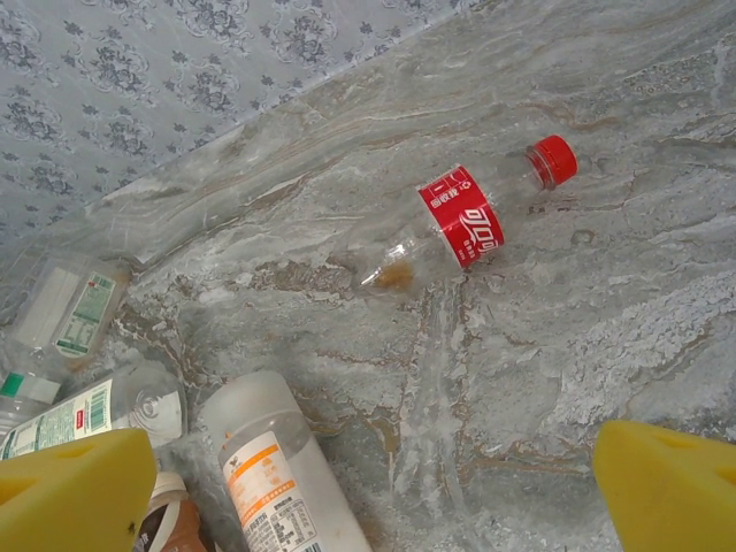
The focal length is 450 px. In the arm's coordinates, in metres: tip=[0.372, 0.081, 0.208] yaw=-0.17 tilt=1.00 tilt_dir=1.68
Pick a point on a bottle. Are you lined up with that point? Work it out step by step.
Bottle: at (292, 508)
Where the gripper would land, going straight down: (511, 492)
Error right in the picture ≈ -0.104 m
Error up in the picture ≈ -0.007 m
Picture right, in the arm's axes = (cos(yaw), sin(yaw)) = (cos(-0.17), sin(-0.17)) = (0.986, -0.169)
Picture up, in the arm's axes = (-sin(yaw), cos(yaw)) = (0.169, 0.986)
Move = error right × picture right + error up × picture up = -0.104 × (0.986, -0.169) + (-0.007) × (0.169, 0.986) = (-0.104, 0.011) m
New position = tip + move = (0.372, 0.081) + (-0.104, 0.011) = (0.268, 0.092) m
Length of the move = √((-0.104)² + 0.011²) = 0.105 m
Lined up (within 0.02 m)? 0.105 ≥ 0.02, so no
